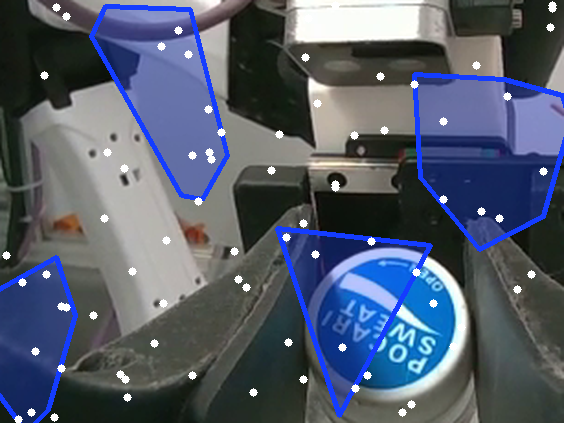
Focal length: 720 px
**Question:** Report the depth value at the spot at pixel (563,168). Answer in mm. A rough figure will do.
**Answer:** 192 mm

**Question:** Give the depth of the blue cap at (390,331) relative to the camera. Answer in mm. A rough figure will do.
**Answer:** 121 mm

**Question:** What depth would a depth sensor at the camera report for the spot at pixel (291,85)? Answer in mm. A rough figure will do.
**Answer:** 318 mm

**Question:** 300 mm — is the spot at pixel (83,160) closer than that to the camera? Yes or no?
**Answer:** no

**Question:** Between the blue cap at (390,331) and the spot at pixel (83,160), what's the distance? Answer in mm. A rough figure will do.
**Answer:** 403 mm

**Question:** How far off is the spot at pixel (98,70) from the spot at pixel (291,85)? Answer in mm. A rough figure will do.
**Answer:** 217 mm

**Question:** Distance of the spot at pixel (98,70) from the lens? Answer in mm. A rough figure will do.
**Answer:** 493 mm

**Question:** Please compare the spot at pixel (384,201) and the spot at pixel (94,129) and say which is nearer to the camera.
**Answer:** the spot at pixel (384,201)

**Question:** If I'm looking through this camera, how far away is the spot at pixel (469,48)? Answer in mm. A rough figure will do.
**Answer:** 190 mm

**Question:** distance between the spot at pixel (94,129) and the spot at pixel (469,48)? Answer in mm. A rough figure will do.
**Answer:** 351 mm

